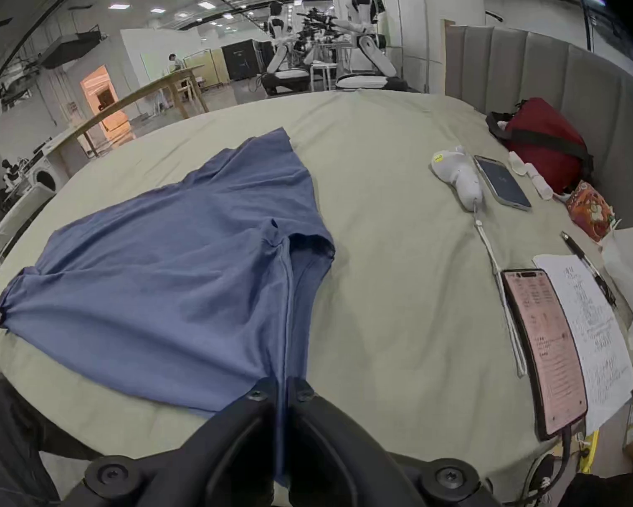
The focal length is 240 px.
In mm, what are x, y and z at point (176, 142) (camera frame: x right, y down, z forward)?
(-419, -361, 604)

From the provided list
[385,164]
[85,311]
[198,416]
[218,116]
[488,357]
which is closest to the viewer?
[198,416]

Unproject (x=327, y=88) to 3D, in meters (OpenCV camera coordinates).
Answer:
(0.230, -2.315, 2.850)

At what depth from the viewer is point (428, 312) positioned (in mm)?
181

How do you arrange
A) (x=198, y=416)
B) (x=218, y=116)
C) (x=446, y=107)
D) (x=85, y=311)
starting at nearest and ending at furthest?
(x=198, y=416) → (x=85, y=311) → (x=446, y=107) → (x=218, y=116)

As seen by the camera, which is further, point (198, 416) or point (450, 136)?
point (450, 136)

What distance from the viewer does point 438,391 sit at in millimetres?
137

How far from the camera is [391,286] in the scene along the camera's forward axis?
0.20 m

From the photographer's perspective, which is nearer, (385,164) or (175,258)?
(175,258)

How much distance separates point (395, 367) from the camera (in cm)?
15.3

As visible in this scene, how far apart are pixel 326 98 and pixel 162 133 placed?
0.68m

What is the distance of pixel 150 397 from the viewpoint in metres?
0.13

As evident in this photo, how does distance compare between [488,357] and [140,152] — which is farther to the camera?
[140,152]

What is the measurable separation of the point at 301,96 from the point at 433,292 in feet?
3.04

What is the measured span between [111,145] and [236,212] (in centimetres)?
667.2

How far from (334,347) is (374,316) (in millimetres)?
41

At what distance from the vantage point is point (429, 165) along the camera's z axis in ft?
1.14

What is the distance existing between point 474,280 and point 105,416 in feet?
1.23

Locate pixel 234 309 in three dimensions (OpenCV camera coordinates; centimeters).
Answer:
(-6.5, 4.4, 17.8)

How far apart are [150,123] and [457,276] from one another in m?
6.86

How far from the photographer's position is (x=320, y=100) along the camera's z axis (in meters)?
0.71

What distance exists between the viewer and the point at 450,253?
0.731ft

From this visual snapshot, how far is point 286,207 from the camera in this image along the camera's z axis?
11.08 inches
